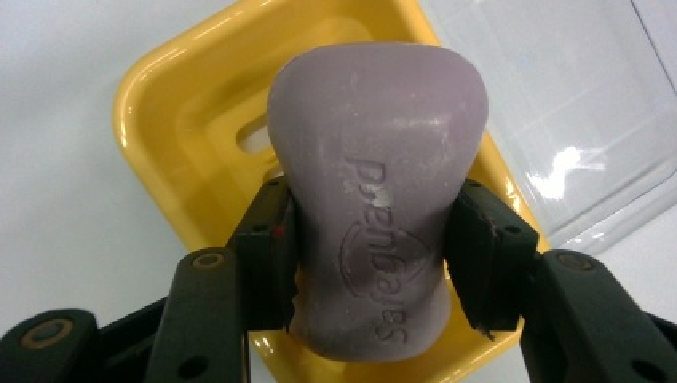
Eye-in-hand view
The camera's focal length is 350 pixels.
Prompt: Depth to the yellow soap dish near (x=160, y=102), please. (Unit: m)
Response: Approx. 0.099 m.

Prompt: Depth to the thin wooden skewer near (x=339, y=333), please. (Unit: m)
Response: No thin wooden skewer in view, so I can't say.

